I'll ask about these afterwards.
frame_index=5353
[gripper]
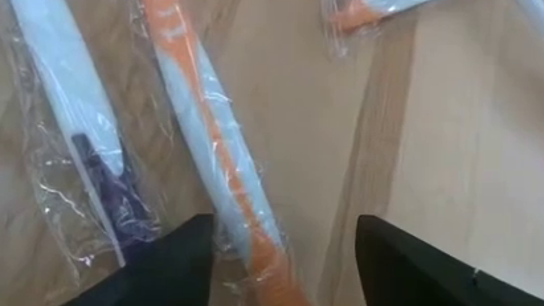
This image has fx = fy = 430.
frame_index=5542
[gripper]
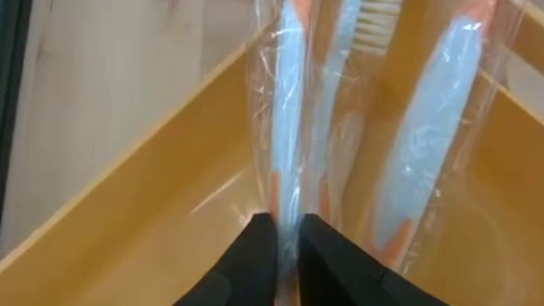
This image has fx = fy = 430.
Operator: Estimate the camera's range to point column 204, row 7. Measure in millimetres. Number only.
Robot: 206
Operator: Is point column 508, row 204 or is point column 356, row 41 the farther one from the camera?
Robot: point column 508, row 204
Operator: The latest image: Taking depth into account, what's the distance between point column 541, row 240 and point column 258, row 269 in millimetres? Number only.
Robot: 134
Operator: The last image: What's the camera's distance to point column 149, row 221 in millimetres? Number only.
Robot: 174
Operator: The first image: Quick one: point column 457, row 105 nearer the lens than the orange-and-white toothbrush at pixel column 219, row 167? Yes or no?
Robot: No.
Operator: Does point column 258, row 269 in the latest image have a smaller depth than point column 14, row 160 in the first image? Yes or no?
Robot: Yes.
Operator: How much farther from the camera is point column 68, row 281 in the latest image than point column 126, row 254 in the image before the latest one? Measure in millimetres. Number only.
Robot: 62
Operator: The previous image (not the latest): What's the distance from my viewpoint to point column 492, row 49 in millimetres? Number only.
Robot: 144
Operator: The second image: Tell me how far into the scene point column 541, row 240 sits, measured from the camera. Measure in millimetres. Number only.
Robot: 160
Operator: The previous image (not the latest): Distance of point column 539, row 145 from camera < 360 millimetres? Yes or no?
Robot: Yes.
